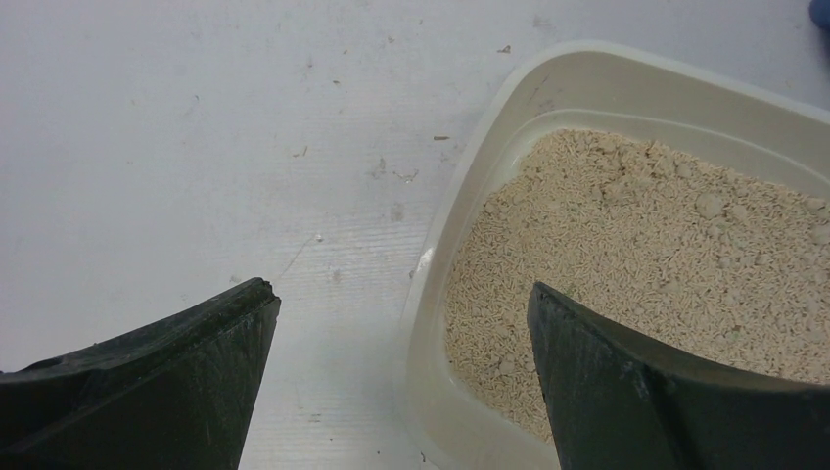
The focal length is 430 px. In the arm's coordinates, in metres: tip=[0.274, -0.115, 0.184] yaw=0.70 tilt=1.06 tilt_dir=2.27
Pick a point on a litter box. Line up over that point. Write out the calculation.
Litter box: at (592, 85)
Where the gripper would land: (407, 302)
Error right in the picture ≈ 0.126 m
Error up in the picture ≈ 0.146 m
Picture right, in the arm's axes = (cos(yaw), sin(yaw)) = (cos(0.70), sin(0.70)) = (0.765, 0.644)
Picture up, in the arm's axes = (-sin(yaw), cos(yaw)) = (-0.644, 0.765)
Move = error right · picture right + error up · picture up = 0.126 · (0.765, 0.644) + 0.146 · (-0.644, 0.765) = (0.002, 0.193) m
New position = tip + move = (0.274, -0.115) + (0.002, 0.193) = (0.276, 0.078) m
Length of the move = √(0.002² + 0.193²) = 0.193 m
Already lined up (within 0.02 m)? 0.193 ≥ 0.02, so no
